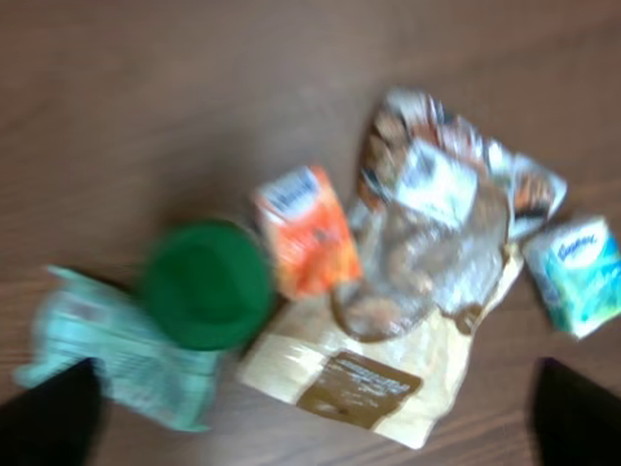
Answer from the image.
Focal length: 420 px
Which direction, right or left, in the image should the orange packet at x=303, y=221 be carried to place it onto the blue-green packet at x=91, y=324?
left
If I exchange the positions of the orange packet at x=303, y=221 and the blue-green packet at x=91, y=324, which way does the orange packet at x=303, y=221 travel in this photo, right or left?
left
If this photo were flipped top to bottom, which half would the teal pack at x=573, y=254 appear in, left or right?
right
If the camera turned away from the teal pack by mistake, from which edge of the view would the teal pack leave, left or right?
right
